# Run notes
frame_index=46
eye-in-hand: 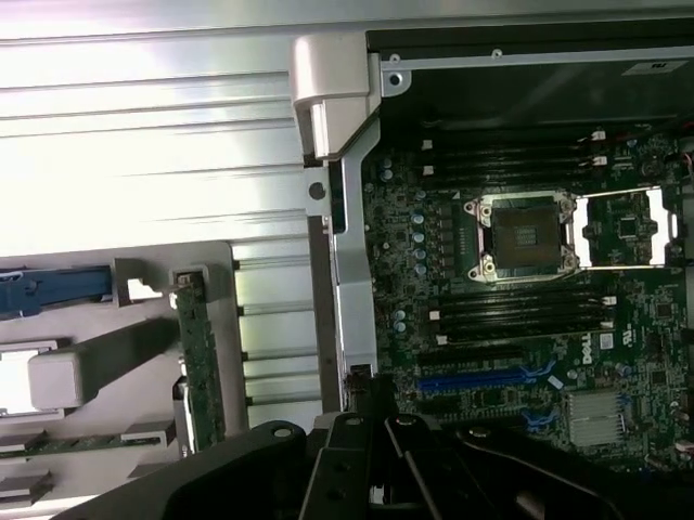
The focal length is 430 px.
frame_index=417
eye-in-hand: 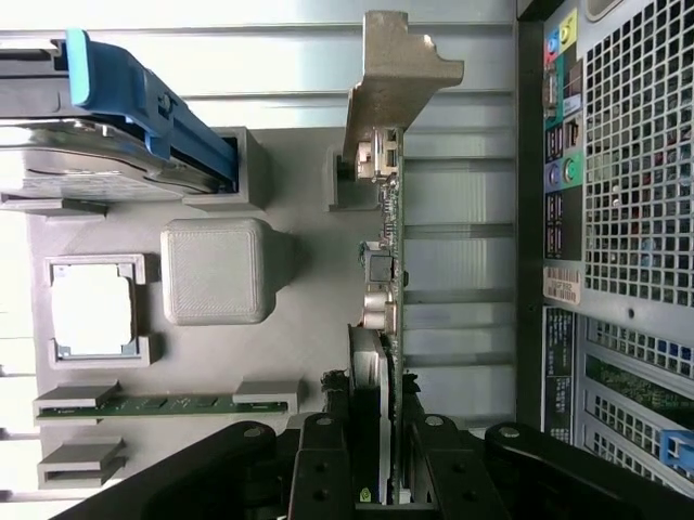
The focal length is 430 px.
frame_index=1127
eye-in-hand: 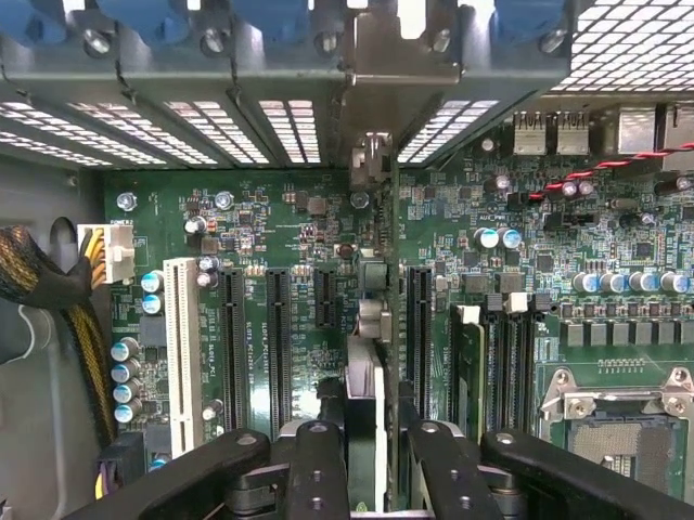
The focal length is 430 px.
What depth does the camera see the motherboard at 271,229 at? 19 cm.
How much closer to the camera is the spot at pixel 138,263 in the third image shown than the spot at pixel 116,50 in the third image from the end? 17 cm.
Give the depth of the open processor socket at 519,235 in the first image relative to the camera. 36 cm.
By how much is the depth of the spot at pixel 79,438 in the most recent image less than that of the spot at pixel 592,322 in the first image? 18 cm.
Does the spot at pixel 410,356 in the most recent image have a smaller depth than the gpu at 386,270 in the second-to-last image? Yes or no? No.
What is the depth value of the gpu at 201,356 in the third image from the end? 31 cm.
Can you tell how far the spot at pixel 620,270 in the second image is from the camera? 18 cm.
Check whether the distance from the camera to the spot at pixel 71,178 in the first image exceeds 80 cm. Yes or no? No.
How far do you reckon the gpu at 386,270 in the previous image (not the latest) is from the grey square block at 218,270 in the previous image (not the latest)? 6 cm.
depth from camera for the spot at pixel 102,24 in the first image 36 cm.
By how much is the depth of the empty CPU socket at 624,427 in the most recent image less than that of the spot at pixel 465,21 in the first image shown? 17 cm.
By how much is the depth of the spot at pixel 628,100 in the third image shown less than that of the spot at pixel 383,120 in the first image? 16 cm.
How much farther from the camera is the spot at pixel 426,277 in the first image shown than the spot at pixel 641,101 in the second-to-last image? 19 cm.
